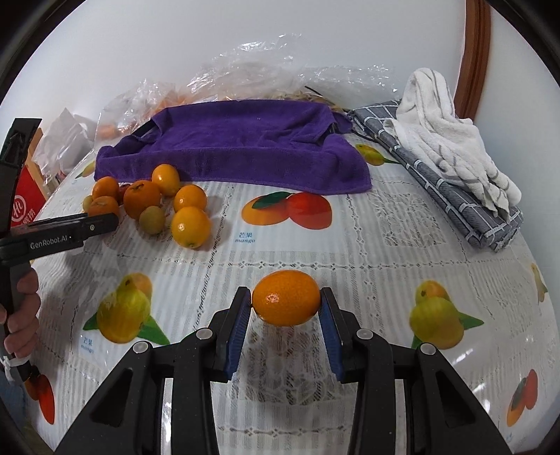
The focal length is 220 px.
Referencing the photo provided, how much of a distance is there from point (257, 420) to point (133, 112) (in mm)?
540

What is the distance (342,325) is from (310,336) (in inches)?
2.07

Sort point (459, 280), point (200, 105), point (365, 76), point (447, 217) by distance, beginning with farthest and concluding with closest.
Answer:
1. point (200, 105)
2. point (365, 76)
3. point (447, 217)
4. point (459, 280)

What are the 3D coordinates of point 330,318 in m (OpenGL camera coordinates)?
(0.022, -0.040, -0.087)

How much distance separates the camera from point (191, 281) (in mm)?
151

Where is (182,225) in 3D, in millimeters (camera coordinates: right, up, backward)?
(-76, 2, -157)

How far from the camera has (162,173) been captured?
0.668 feet

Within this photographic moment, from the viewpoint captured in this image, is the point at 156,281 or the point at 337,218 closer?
the point at 156,281

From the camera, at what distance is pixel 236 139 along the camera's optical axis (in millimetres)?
293

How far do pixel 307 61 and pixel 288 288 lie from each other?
0.416 m

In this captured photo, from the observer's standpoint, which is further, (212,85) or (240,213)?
(212,85)

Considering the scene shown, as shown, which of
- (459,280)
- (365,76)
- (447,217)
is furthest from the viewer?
(365,76)

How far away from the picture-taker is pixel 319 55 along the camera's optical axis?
0.333 metres

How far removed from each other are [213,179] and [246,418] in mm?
223

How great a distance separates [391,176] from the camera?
0.816 feet

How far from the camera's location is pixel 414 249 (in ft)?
0.559

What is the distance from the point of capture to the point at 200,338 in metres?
0.070

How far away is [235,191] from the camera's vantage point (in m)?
0.220

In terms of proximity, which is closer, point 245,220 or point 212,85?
point 245,220

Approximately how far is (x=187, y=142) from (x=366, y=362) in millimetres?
346

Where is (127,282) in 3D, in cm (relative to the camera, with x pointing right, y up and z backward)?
(-12.9, -4.5, -14.5)

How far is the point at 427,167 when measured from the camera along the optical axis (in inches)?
8.73

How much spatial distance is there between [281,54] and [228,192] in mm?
330
